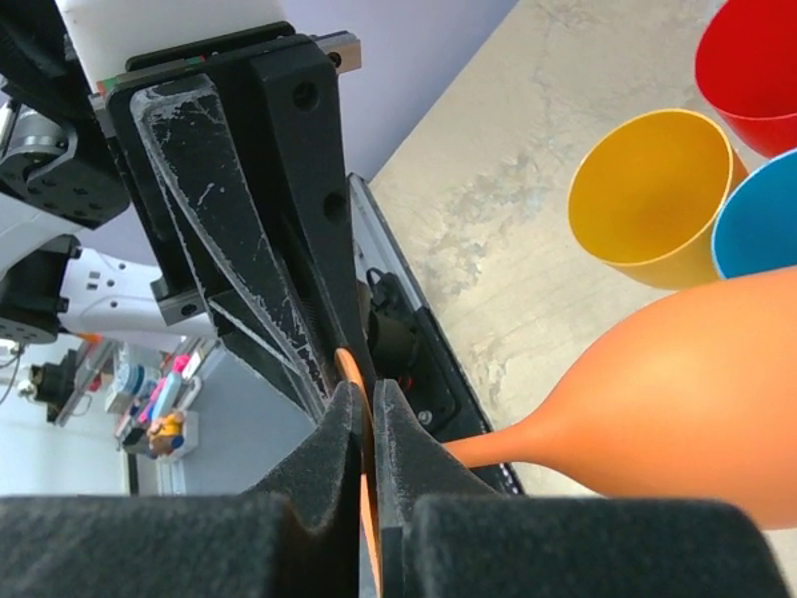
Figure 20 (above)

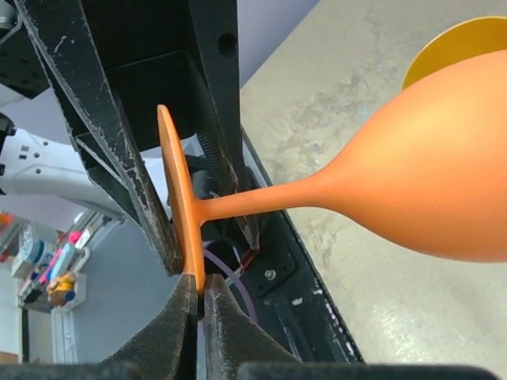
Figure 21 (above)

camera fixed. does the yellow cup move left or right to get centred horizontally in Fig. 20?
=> left
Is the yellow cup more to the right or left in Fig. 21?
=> right
